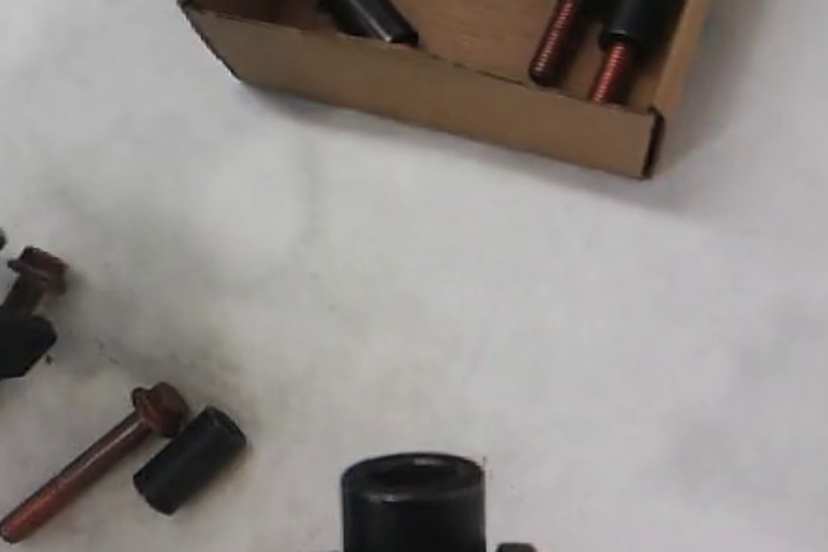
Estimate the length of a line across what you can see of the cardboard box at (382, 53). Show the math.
Actual span ≈ 16.0 cm
Opposite edges: (213, 53), (691, 53)
Apparent span = 691 − 213 = 478 px
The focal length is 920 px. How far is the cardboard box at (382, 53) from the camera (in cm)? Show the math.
Depth = focal length × actual span ÷ apparent span = 920 × 16.0 ÷ 478 = 30.8 cm
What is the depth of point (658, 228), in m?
0.304
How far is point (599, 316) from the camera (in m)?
0.302
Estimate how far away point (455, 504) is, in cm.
10.4
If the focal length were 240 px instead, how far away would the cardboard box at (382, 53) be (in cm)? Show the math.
Depth = focal length × actual span ÷ apparent span = 240 × 16.0 ÷ 478 = 8.0 cm
